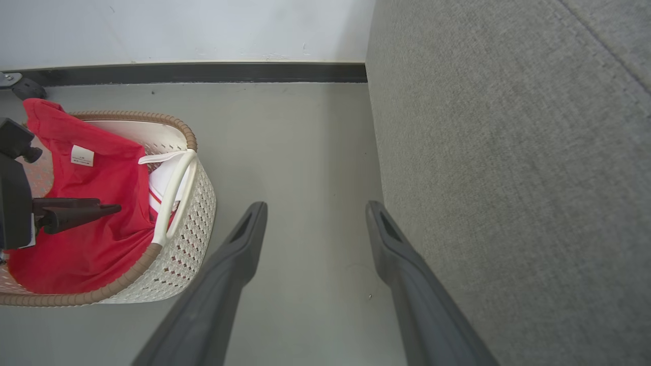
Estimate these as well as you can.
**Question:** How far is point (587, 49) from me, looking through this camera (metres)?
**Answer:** about 0.095m

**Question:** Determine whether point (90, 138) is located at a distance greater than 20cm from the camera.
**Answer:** yes

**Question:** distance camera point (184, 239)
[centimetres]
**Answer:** about 28.2cm

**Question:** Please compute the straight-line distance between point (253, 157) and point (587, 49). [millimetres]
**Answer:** about 452mm

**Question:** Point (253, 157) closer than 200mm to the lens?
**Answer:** no

